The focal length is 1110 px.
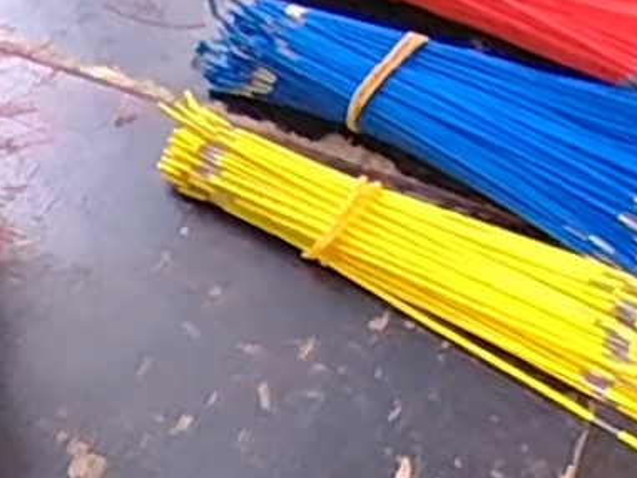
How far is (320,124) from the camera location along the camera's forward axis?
532mm

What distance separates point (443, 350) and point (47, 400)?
6.28 inches

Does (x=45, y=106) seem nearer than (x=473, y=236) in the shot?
No

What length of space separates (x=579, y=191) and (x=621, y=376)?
0.299 ft

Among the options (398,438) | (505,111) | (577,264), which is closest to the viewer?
(398,438)

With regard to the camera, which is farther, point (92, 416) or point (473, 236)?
point (473, 236)

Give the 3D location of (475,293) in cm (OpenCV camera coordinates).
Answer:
(6.4, 2.2, 45.7)

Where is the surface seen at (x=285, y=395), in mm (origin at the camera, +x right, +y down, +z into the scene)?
(-13, 61, 434)

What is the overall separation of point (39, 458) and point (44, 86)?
21.6cm

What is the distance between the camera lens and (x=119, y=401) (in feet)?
1.42

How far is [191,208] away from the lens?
50.1cm

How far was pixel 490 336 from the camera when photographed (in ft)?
1.47

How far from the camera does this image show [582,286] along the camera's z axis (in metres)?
0.46

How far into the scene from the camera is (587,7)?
55.0cm

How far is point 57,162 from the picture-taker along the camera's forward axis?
519mm

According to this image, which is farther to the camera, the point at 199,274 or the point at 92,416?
the point at 199,274

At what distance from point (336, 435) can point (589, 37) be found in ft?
0.81

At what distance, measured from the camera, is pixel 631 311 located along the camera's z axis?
451 millimetres

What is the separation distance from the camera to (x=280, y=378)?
0.44m

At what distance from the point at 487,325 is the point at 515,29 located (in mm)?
184

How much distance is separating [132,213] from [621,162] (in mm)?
216

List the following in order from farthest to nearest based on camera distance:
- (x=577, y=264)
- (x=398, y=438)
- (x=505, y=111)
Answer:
(x=505, y=111) → (x=577, y=264) → (x=398, y=438)

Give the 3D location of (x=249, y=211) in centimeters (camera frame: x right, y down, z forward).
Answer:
(-3.0, -1.2, 48.7)
